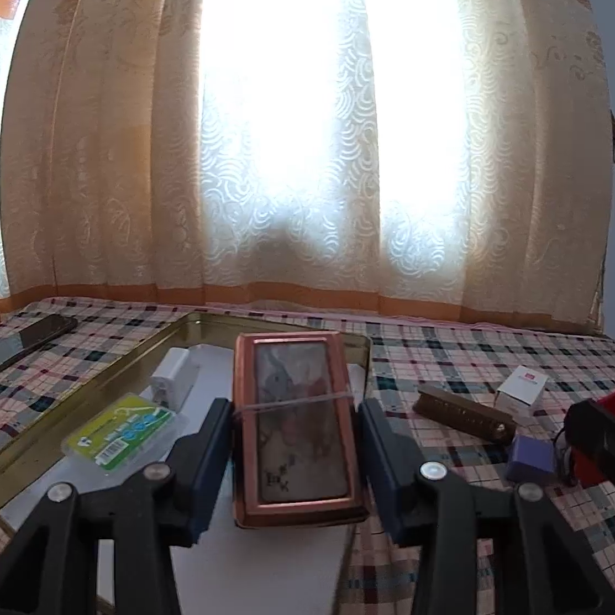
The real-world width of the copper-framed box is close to 4.0 centimetres.
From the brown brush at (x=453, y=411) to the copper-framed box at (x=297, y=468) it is 21.7 centimetres.
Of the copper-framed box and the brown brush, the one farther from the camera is the brown brush.
